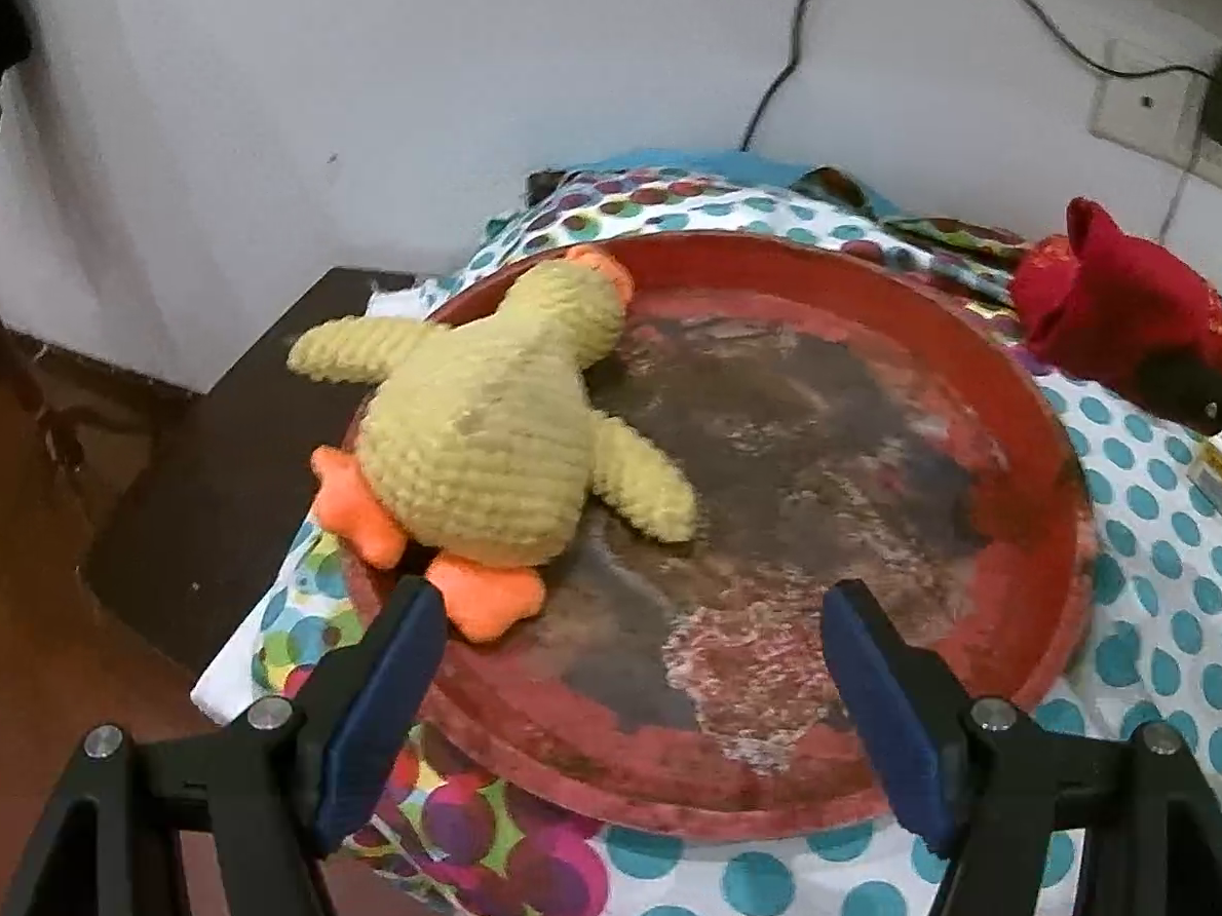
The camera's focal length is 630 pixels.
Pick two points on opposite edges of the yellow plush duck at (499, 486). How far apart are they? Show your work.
Actual size ~ 11.4 cm
Edge pixels: (451, 328), (537, 612)
Size in pixels = sqrt((537 - 451)**2 + (612 - 328)**2) = 297 px
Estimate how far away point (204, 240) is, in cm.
77.0
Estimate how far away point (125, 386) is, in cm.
118.8
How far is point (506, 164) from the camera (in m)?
0.566
